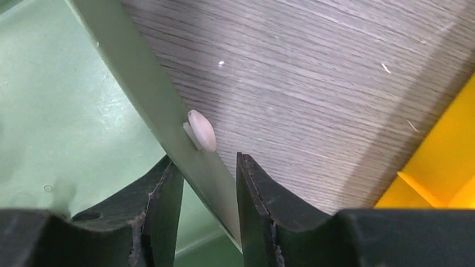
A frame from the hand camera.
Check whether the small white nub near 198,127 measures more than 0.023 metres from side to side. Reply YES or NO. NO.
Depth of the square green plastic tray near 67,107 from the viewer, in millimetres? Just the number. 164
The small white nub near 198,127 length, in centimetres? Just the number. 2.2
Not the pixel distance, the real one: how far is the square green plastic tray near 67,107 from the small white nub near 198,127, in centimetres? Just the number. 7.0
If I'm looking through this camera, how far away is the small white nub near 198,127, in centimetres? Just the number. 15.0
